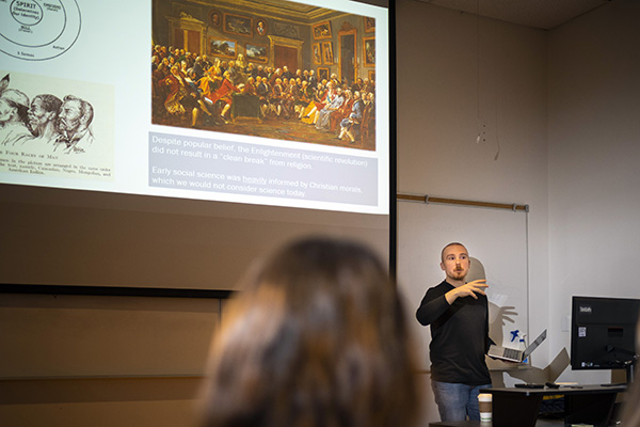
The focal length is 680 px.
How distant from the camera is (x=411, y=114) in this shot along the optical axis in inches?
192

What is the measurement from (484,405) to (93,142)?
93.7 inches

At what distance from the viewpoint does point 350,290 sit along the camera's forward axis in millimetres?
594

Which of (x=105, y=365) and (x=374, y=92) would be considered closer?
(x=105, y=365)

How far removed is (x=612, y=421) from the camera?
3557mm

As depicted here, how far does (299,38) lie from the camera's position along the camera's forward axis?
4359mm

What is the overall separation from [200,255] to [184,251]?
0.32ft

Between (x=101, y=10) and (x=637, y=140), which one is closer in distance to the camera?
(x=101, y=10)

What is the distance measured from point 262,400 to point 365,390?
88 millimetres

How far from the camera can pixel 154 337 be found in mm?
3764

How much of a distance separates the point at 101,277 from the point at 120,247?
7.2 inches

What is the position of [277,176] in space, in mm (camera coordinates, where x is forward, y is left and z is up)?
(4090, 253, 221)

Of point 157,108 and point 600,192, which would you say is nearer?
point 157,108

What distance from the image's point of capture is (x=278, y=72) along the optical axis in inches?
168

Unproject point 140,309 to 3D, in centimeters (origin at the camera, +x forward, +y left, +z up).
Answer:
(375, 99, -53)

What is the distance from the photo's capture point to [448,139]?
16.4ft

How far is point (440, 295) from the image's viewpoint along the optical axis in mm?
4250

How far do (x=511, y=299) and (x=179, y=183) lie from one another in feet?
8.70

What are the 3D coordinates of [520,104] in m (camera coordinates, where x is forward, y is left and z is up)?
(5.36, -1.57, 0.86)

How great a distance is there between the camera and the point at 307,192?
4160mm

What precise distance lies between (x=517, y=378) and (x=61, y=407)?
3151mm
